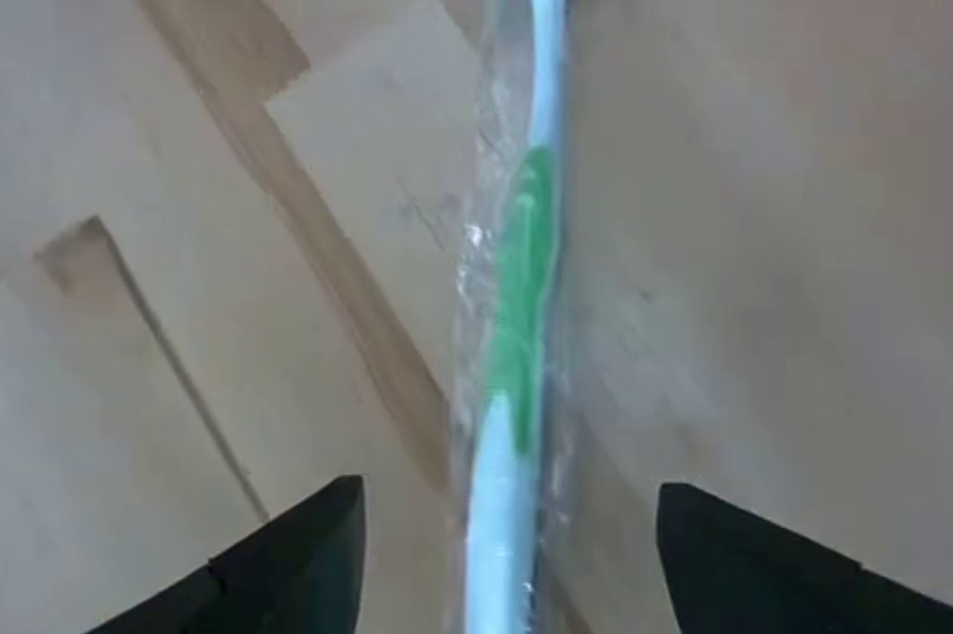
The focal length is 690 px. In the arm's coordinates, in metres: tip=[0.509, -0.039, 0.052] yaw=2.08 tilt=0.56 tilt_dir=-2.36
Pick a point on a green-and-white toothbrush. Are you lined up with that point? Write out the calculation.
Green-and-white toothbrush: at (506, 425)
Spot straight below the gripper: (525, 509)
Gap right in the picture: about -0.004 m
Gap up in the picture: about 0.016 m
Picture right, in the arm's axes = (cos(yaw), sin(yaw)) = (cos(2.08), sin(2.08)) = (-0.487, 0.873)
Picture up, in the arm's axes = (-sin(yaw), cos(yaw)) = (-0.873, -0.487)
Move = gap right * picture right + gap up * picture up = -0.004 * (-0.487, 0.873) + 0.016 * (-0.873, -0.487) = (-0.012, -0.011) m
Target = tip + move = (0.509, -0.039) + (-0.012, -0.011) = (0.497, -0.050) m
Distance to move = sqrt((-0.012)^2 + (-0.011)^2) = 0.016 m
Lined up (within 0.02 m)? 0.016 < 0.02, so yes
